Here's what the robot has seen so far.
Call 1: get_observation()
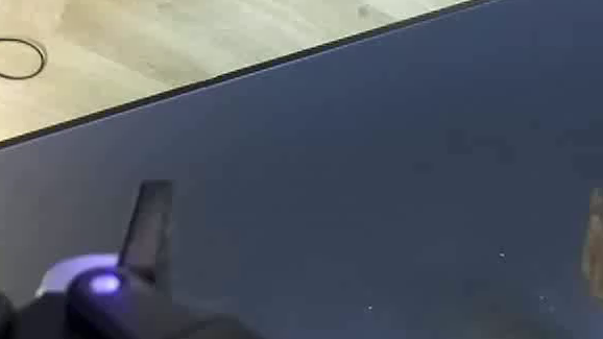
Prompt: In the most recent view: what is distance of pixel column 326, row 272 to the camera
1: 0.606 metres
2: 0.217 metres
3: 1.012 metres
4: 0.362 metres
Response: 1

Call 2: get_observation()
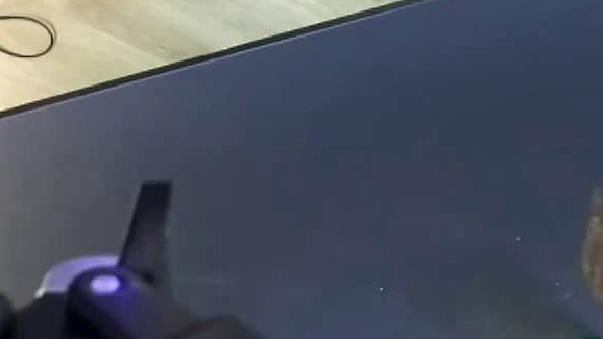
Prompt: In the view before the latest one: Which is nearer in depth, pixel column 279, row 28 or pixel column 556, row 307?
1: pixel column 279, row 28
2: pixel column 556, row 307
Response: 2

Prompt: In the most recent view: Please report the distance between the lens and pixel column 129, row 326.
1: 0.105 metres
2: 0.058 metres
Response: 1

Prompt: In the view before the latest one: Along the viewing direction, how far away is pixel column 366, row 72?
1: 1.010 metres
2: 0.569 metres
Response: 2

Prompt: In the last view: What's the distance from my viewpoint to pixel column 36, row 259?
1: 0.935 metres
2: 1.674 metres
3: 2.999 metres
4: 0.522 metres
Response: 4

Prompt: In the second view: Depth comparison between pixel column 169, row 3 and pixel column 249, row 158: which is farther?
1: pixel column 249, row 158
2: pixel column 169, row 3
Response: 2

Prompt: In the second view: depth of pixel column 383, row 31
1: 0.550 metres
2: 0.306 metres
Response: 1

